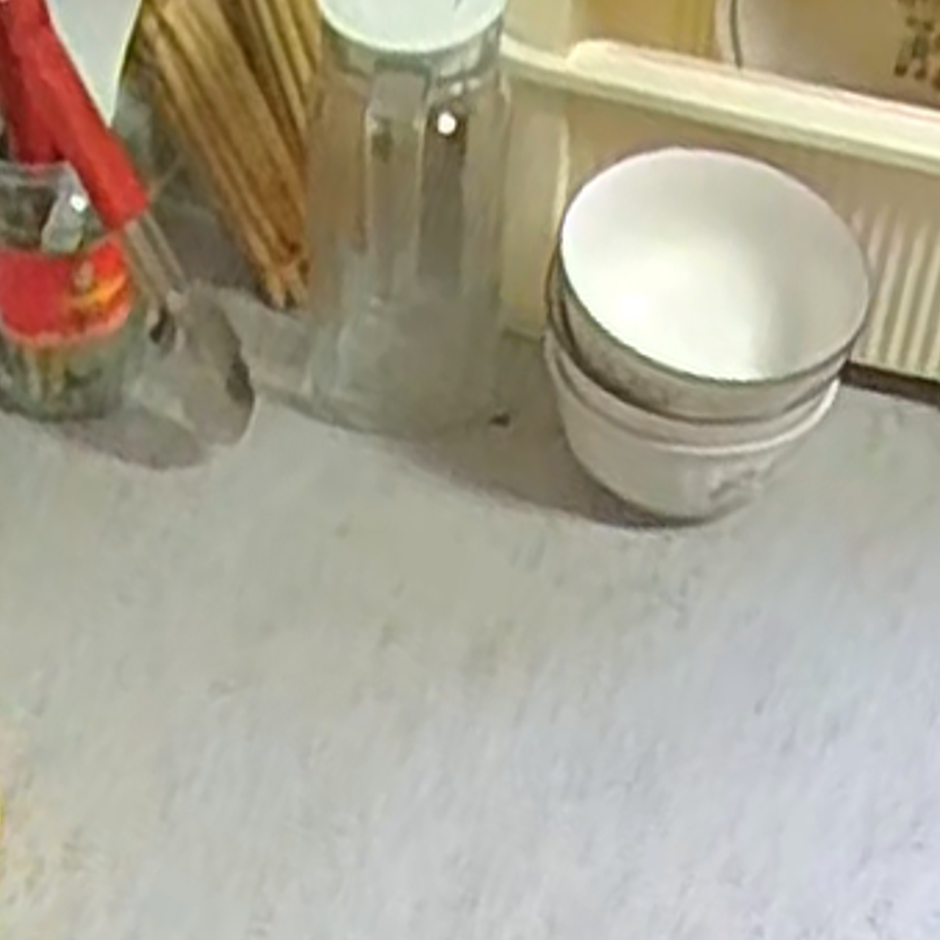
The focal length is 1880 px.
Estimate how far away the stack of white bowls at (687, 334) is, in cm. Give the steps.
Opposite edges: (700, 148), (700, 522)
Real size ≈ 16.0 cm
Size in pixels = 522 - 148 = 374 px
Distance from the camera = focal length × real size / size in pixels = 1880 × 16.0 / 374 = 80.4 cm
